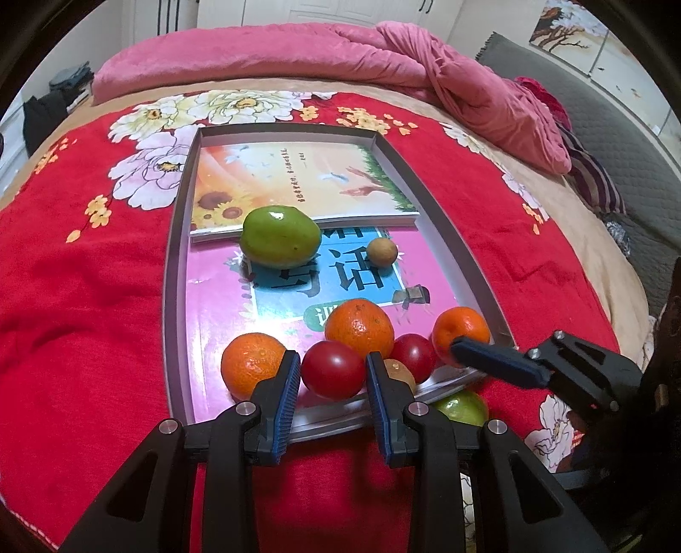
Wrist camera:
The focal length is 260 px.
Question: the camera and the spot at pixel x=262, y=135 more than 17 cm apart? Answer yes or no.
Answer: yes

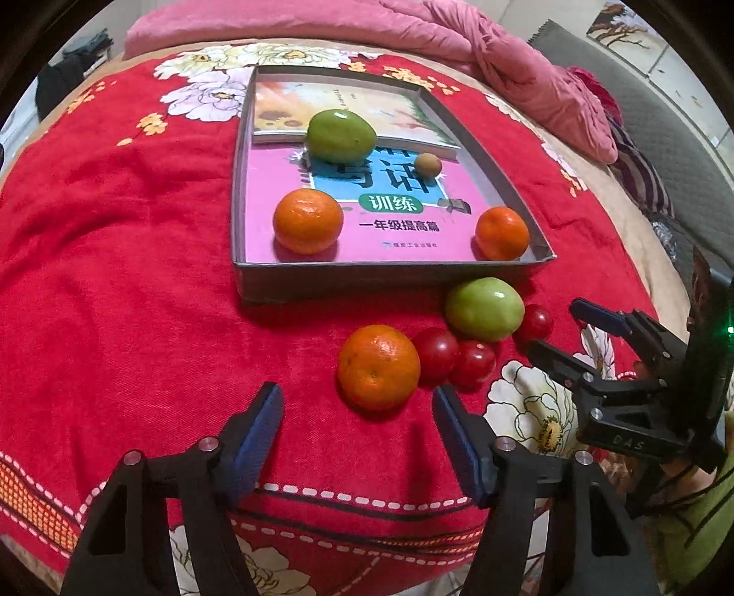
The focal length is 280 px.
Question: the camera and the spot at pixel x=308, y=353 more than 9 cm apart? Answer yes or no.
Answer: yes

